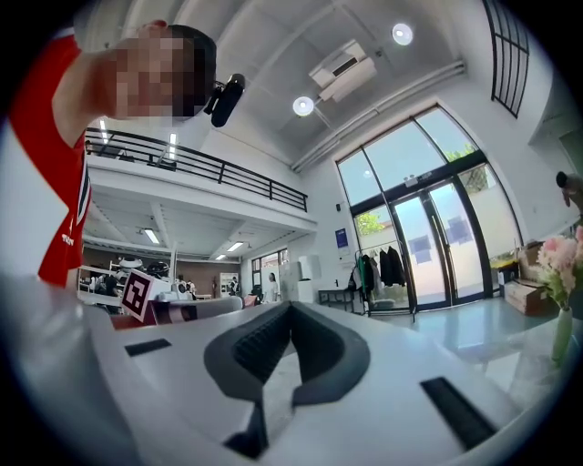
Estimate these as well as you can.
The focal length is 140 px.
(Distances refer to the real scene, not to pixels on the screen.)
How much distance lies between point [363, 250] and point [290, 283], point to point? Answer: 2.24 meters.
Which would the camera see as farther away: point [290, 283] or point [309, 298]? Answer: Point [290, 283].
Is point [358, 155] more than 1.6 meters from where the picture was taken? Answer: Yes.
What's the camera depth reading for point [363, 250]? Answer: 3.00 meters.
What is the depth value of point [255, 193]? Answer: 3.23 meters.
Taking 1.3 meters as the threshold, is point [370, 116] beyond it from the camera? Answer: Yes.
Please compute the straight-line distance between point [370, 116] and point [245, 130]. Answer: 3.61 meters.
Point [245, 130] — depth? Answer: 3.56 meters.
